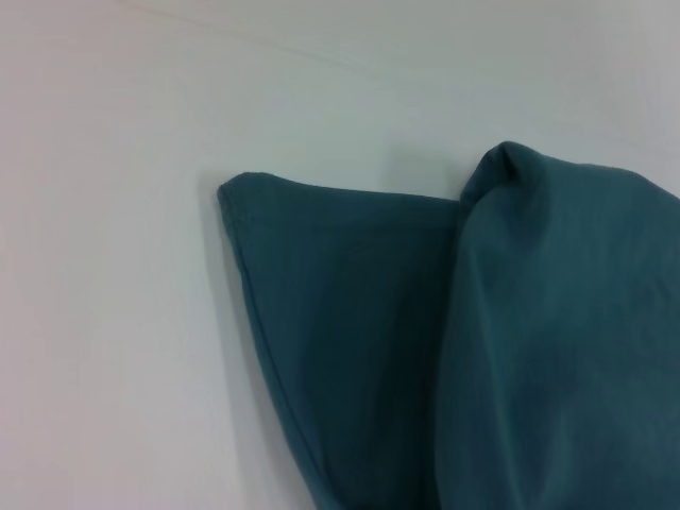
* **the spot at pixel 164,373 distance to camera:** 21.1 cm
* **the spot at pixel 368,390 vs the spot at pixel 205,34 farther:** the spot at pixel 205,34
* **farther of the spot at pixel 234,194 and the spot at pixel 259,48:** the spot at pixel 259,48
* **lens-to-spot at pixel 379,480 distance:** 22.6 cm
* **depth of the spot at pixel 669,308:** 30.1 cm
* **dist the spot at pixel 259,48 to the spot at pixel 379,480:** 21.9 cm
